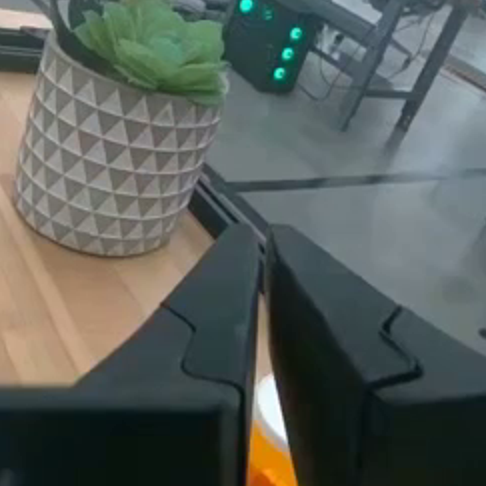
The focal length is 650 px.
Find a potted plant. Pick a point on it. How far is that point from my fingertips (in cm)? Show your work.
Where the fingertips would meet: pixel (262, 264), depth ~ 10.9 cm
Potted plant: pixel (133, 87), depth ~ 39.9 cm
Forward = object depth - fingertip depth = 39.9 - 10.9 = 29.0 cm
Right of the fingertips ~ -5.1 cm
Down from the fingertips ~ -6.0 cm
Straight-line distance = sqrt(forward**2 + right**2 + down**2) = sqrt(29.0**2 + (-5.1)**2 + (-6.0)**2) = 30.1 cm
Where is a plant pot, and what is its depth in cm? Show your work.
Pixel: (119, 139)
Edges: (26, 127), (190, 191)
Size in pixels = sqrt((190 - 26)**2 + (191 - 127)**2) = 176 px
Actual size ~ 12.0 cm
Distance from the camera = focal length * actual size / size in pixels = 650 * 12.0 / 176 = 44.3 cm
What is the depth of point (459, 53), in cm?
428.4
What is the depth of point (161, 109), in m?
0.407
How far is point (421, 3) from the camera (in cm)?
369.4
